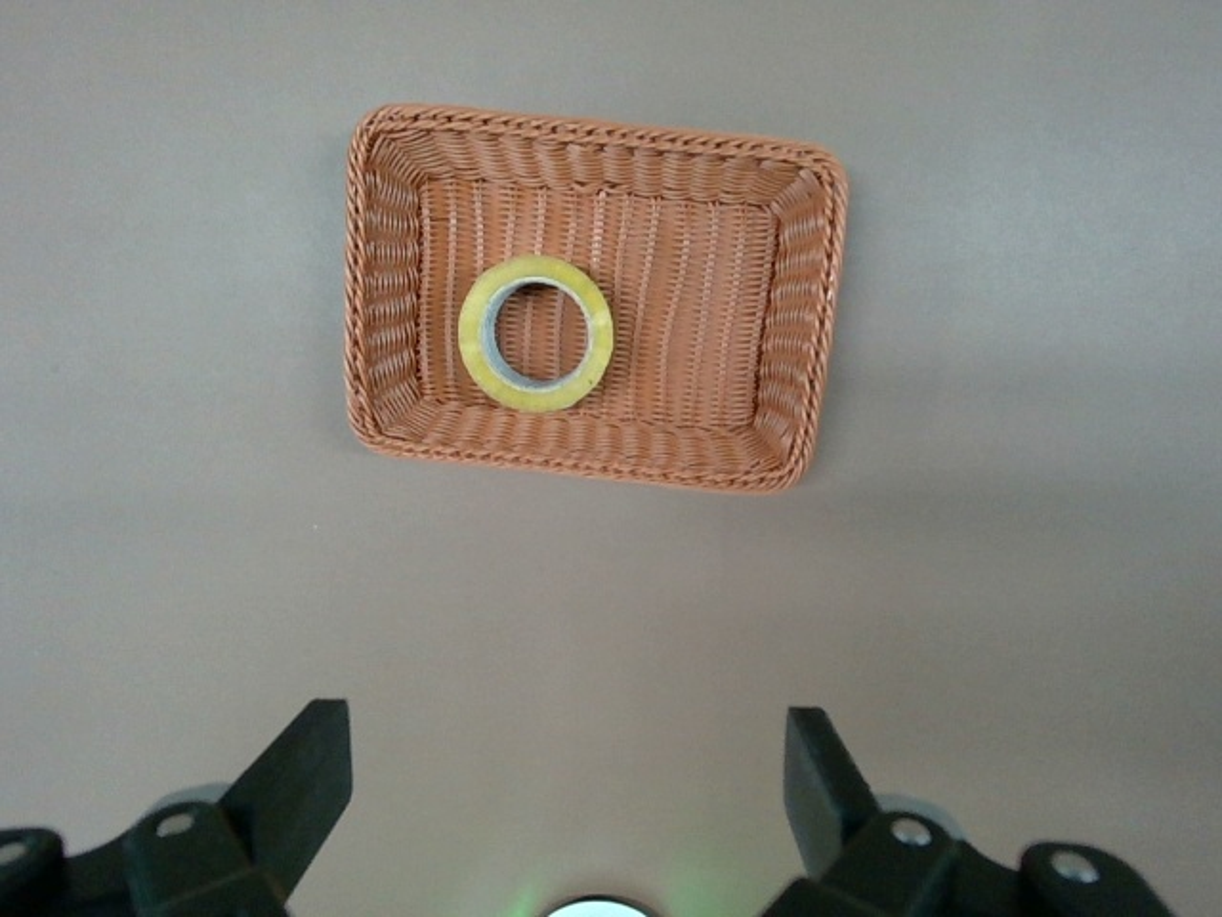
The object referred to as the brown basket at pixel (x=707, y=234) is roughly 34.5 cm long.
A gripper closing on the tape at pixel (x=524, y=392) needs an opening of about 11.1 cm.
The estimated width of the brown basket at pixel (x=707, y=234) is 24.4 cm.
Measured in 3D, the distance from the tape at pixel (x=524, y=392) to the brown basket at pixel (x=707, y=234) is 18.5 cm.
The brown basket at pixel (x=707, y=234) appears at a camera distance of 56.5 cm.
